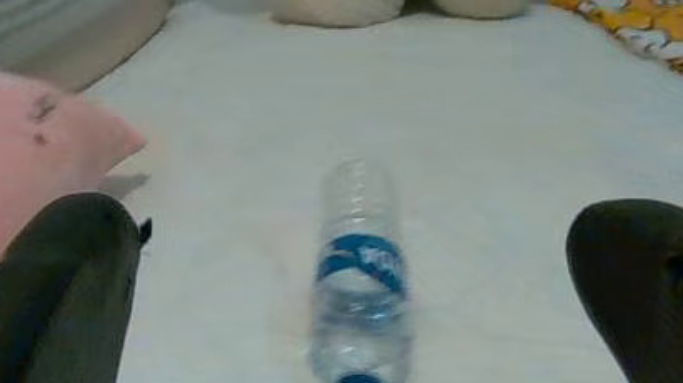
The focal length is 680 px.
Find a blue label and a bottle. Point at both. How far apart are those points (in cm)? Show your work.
Blue label: pixel (375, 257), depth ≈ 42.7 cm
Bottle: pixel (362, 328), depth ≈ 40.9 cm
Difference across the image ≈ 4.2 cm
Depth difference = 42.7 - 40.9 = 1.8 cm
Straight-line distance = √(difference across the image² + depth difference²) = √(4.2² + 1.8²) = 4.6 cm
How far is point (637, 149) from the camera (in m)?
0.682
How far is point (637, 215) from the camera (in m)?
0.089
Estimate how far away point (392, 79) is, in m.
0.912
